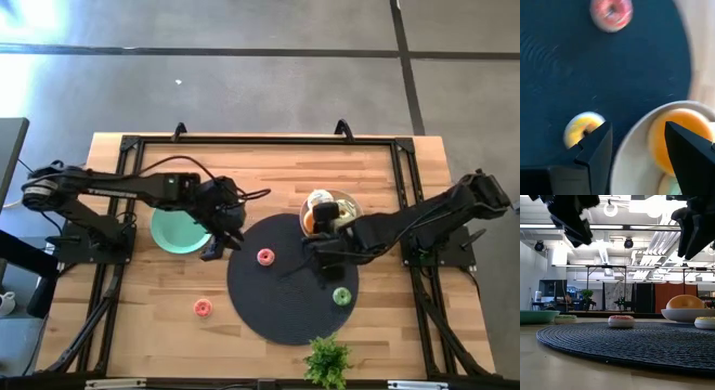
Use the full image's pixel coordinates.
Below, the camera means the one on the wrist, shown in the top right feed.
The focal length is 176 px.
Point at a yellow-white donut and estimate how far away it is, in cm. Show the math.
Location: (579, 129)
Endpoints: (563, 139), (597, 113)
Apparent span = √((597 − 563)² + (139 − 113)²) = 43 px
Real span ≈ 4.8 cm
Distance = focal length × real span ÷ apparent span = 176 × 4.8 ÷ 43 = 19.6 cm
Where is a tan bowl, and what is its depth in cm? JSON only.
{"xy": [630, 149], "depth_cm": 21.4}
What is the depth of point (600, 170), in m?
0.073
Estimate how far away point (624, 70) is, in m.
0.227
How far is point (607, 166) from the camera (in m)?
0.087
